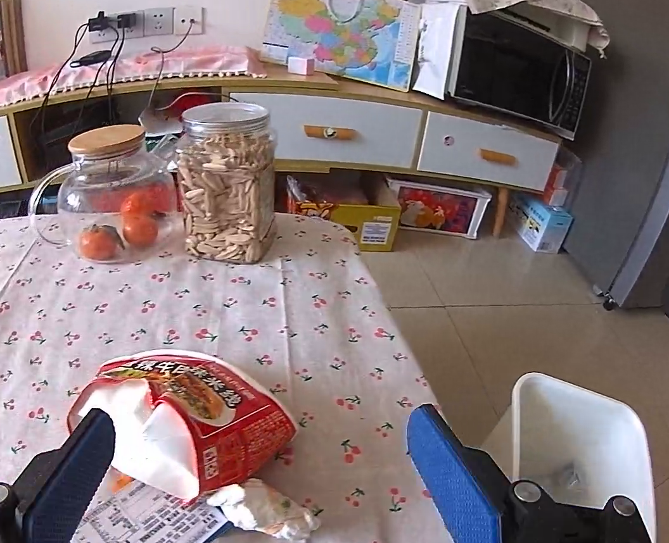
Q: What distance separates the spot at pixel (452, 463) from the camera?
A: 8.5 cm
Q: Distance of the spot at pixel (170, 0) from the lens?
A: 82.8 cm
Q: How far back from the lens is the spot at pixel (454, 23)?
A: 75.8 cm
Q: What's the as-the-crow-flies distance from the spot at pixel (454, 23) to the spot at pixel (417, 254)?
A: 61.6 cm
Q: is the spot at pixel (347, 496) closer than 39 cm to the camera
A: Yes
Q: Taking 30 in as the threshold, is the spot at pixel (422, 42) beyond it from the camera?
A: Yes
